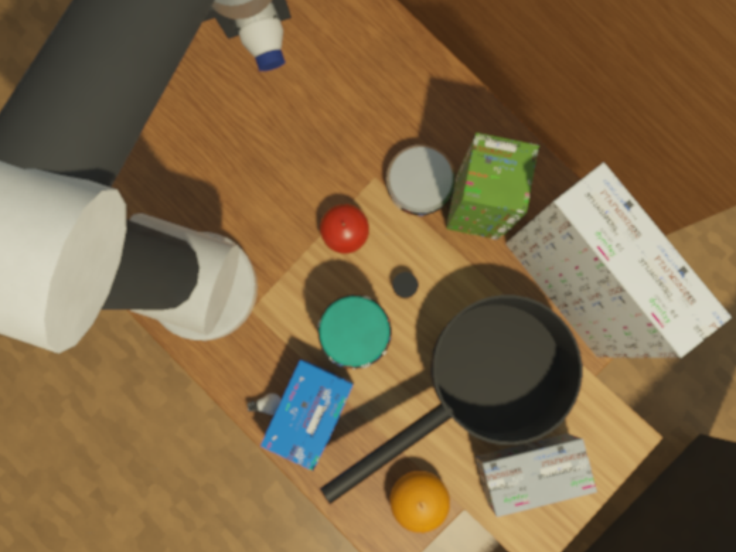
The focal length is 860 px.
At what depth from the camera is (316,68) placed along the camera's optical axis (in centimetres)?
111.5

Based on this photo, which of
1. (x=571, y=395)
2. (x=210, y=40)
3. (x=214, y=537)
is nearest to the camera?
(x=571, y=395)

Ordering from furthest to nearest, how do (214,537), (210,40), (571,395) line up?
(214,537) > (210,40) > (571,395)

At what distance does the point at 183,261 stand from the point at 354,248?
0.968 feet

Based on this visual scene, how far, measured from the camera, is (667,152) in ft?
4.406

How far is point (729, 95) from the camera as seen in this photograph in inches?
42.76

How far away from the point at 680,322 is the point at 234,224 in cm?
56.1

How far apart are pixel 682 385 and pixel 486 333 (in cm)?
83.3

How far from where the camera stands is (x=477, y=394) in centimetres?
106.9

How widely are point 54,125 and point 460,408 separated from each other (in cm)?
68.7

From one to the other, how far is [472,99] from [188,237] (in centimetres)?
42.8

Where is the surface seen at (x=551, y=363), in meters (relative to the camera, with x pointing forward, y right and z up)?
(1.072, 0.228, -0.108)

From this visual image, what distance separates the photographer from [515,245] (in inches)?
41.22

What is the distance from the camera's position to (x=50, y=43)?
531 mm

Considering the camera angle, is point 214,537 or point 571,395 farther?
point 214,537

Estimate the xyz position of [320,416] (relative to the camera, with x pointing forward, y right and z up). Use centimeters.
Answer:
(100.1, -5.5, -16.4)

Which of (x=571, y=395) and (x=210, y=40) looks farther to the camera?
(x=210, y=40)

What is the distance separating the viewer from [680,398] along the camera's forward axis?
5.687 ft

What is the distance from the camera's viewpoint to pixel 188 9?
1.874 feet

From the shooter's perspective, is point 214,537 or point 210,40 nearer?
point 210,40

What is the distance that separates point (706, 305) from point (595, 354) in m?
0.298

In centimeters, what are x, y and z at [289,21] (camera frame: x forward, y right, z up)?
(112.1, -10.2, 33.0)

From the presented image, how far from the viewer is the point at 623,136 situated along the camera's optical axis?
4.673 feet
